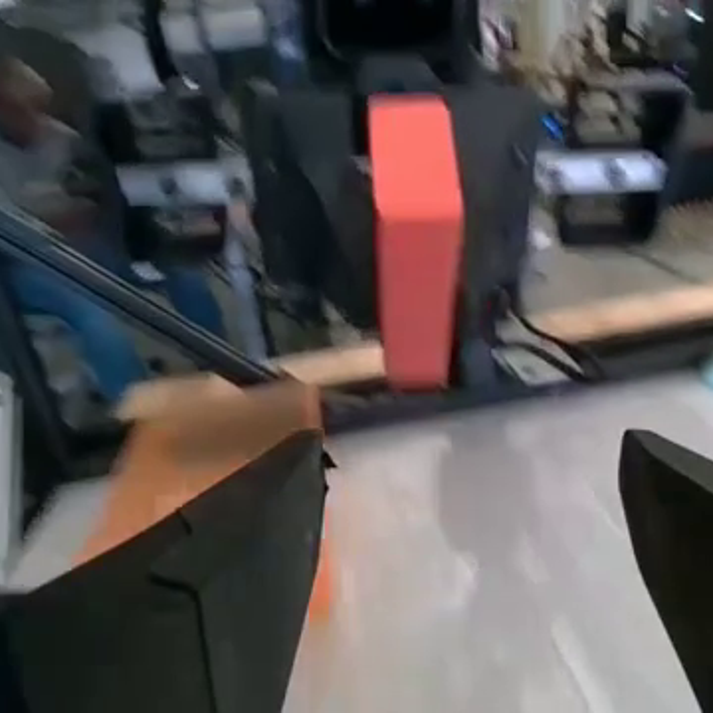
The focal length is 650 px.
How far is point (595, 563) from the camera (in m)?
0.373
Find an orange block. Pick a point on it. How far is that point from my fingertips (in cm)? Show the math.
Where the fingertips would meet: at (464, 466), depth ≈ 10.9 cm
Orange block: at (418, 204), depth ≈ 12.0 cm
Forward = object depth - fingertip depth = 12.0 - 10.9 = 1.1 cm
Right of the fingertips ≈ -0.7 cm
Down from the fingertips ≈ -4.7 cm
Distance = sqrt(forward^2 + right^2 + down^2) = sqrt(1.1^2 + (-0.7)^2 + (-4.7)^2) = 4.9 cm
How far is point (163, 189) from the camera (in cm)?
20.5
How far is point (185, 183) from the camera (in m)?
0.205
